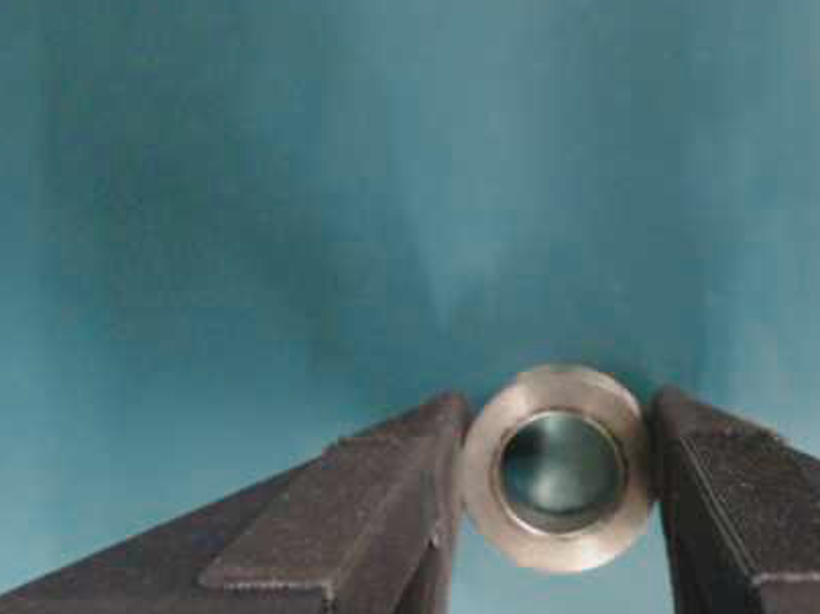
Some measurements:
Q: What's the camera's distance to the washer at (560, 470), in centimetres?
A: The camera is 16.3 centimetres from the washer at (560, 470).
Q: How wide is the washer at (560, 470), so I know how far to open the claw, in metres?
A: Roughly 0.022 metres.
